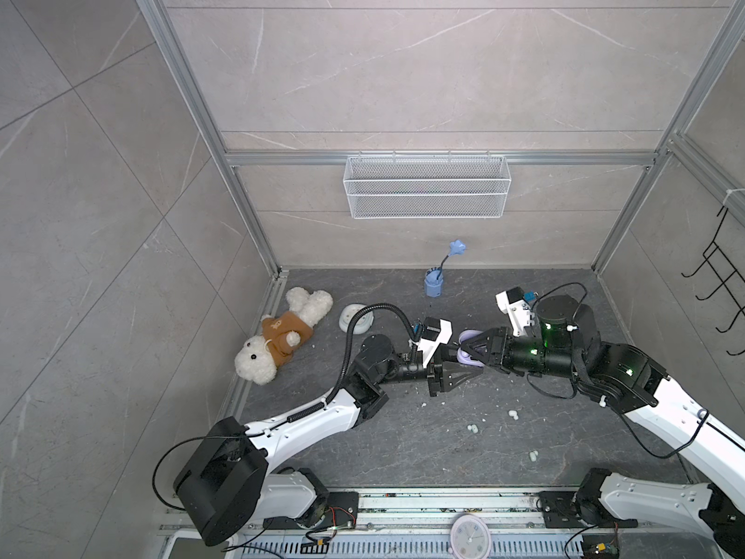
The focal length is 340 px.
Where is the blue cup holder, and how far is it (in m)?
(434, 276), 1.088 m
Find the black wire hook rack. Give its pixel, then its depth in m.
(731, 283), 0.740 m
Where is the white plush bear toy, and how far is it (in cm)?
(308, 308), 98.6 cm
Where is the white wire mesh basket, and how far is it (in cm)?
(398, 192), 89.9 cm
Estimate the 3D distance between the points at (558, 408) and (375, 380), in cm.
57.0
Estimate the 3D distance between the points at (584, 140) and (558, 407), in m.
0.724
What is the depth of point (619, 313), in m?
1.171
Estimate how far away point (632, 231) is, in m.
1.101
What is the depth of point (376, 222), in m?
1.121
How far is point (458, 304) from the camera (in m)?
1.132
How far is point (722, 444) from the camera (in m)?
0.404
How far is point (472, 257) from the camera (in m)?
1.239
